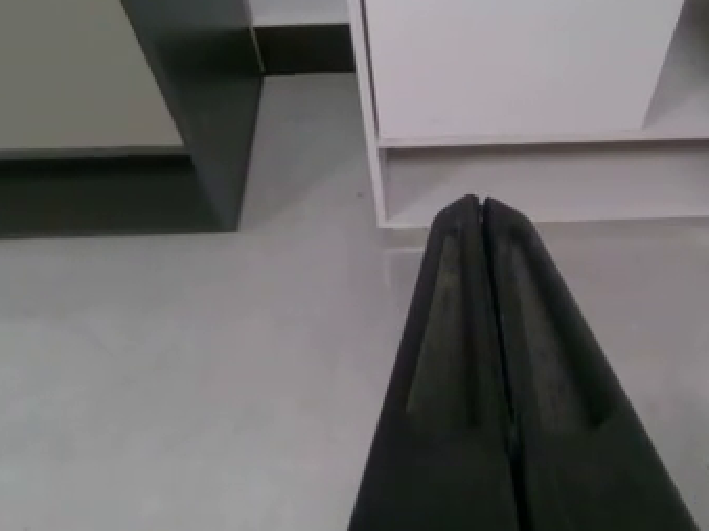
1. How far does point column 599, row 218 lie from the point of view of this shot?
about 31.0 in
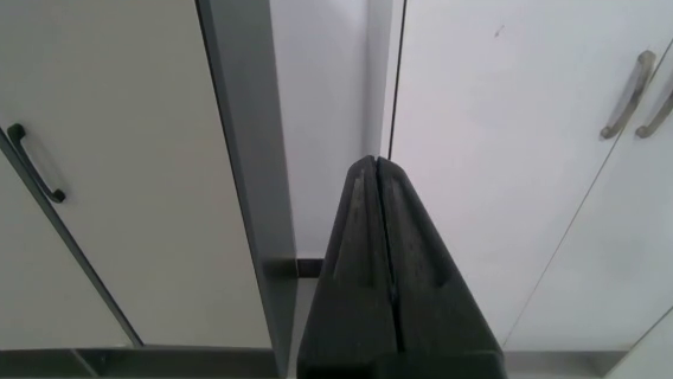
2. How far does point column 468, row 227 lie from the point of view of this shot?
about 21.7 in
